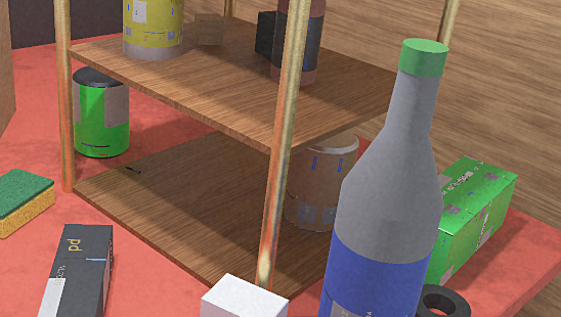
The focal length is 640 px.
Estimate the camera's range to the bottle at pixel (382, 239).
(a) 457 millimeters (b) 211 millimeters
a
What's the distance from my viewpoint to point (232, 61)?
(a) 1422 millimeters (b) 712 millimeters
b
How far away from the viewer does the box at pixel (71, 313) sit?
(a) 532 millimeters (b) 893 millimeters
a
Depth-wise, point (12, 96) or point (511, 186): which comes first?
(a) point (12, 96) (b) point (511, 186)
b
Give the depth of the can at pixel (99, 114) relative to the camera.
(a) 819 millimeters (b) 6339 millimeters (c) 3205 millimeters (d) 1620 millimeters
a
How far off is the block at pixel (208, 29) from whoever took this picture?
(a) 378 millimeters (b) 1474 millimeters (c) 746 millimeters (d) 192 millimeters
c
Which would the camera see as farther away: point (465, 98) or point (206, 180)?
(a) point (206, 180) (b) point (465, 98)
b
